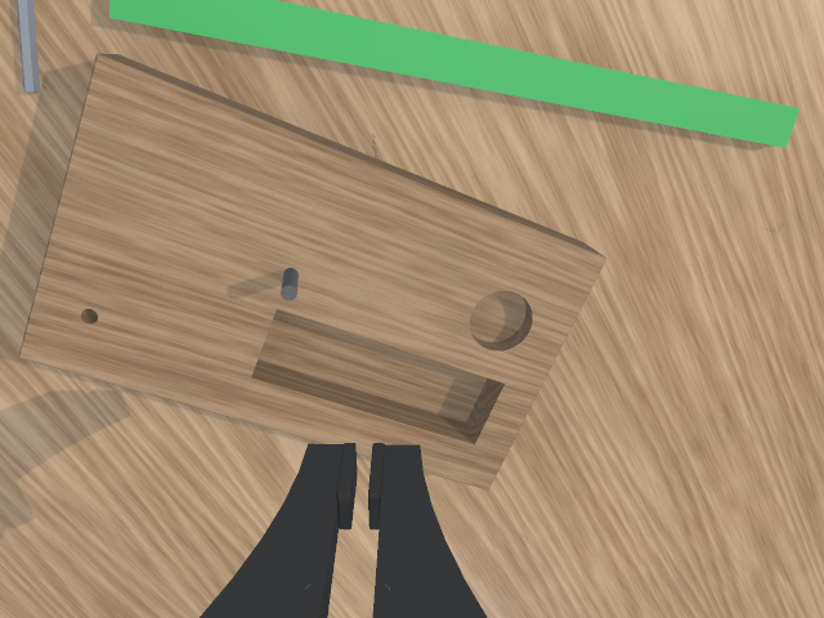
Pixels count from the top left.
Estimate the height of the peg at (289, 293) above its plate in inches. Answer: 0.6
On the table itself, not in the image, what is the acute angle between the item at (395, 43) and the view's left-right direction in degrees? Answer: 10
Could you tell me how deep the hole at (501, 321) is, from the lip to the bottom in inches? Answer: 0.3
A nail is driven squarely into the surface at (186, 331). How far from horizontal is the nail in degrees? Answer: 90
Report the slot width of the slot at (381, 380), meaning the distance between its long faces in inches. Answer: 0.9
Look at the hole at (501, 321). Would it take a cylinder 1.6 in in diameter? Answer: No.
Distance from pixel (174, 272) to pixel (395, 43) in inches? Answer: 3.3
